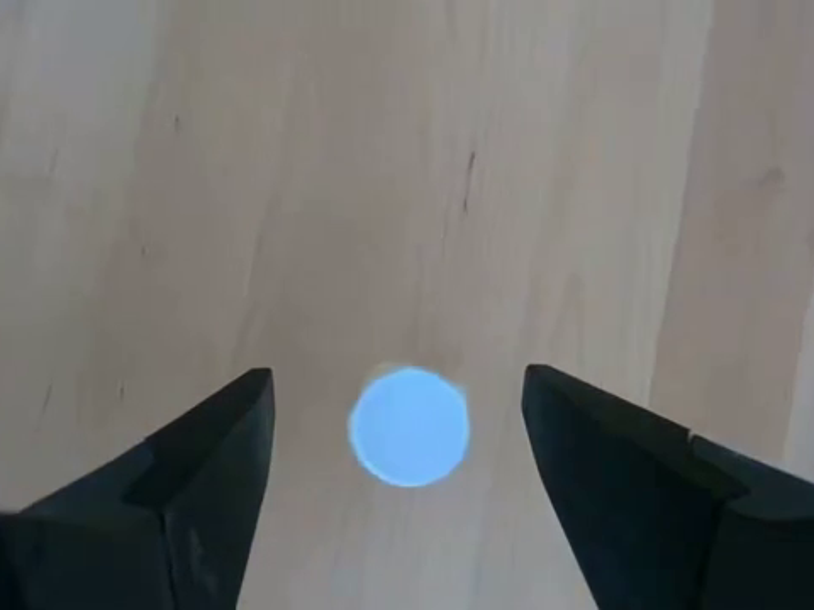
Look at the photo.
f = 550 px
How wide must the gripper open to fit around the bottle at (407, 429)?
It's about 2.7cm across.

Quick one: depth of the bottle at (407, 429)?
About 12.0cm.

